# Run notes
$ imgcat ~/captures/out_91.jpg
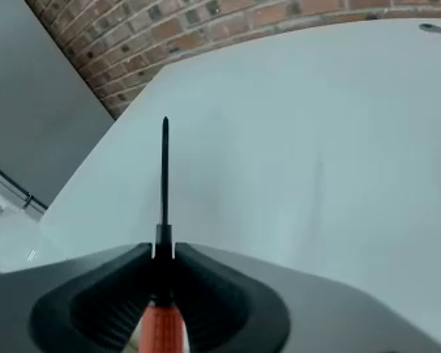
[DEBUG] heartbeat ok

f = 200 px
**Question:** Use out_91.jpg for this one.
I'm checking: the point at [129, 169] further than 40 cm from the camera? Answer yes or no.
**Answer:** no

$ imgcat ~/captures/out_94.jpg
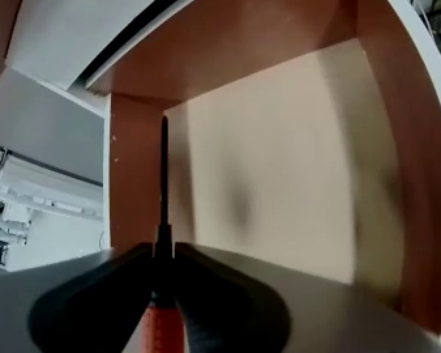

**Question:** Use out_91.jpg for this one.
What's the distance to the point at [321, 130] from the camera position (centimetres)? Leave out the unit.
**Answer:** 24.0

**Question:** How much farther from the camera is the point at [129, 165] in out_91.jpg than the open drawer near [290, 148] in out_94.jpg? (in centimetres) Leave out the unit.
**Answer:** 9.8

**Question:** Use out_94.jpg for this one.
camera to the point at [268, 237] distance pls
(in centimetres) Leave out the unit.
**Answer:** 22.9

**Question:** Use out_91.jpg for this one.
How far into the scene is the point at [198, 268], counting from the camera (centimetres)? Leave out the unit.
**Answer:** 9.0

